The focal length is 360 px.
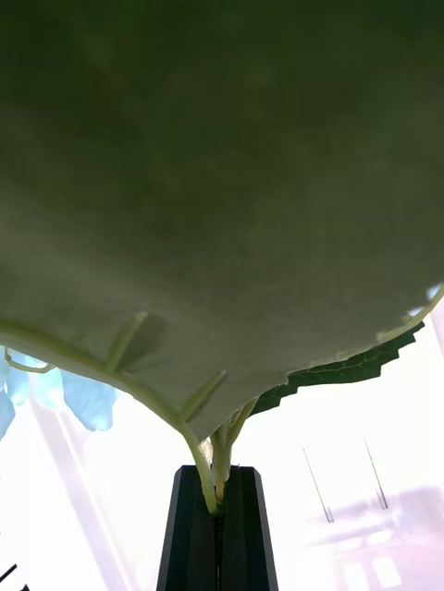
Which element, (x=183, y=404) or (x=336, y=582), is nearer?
(x=183, y=404)

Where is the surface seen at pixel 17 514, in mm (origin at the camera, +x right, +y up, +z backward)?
(-200, -217, -354)

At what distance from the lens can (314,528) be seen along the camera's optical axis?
0.32 metres

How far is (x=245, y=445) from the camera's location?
31.3cm

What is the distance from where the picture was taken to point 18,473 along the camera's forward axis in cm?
34.7

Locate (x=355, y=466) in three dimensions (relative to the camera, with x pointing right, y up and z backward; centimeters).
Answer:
(11.6, -14.7, -30.8)

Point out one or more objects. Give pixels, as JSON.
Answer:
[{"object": "broad green leaf", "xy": [223, 186]}]

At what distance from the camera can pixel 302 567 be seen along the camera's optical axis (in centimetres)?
31.3

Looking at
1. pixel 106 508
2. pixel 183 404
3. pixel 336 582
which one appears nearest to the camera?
pixel 183 404

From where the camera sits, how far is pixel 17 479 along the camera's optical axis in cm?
34.8

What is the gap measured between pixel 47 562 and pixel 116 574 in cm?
7.2

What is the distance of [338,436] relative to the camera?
306 mm

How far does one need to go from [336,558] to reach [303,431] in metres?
0.12

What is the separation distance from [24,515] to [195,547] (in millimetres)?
365

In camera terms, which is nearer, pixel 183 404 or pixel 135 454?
pixel 183 404

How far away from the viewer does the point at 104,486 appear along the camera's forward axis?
0.34 metres

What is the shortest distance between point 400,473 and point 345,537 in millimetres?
76

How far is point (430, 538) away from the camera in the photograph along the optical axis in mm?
296
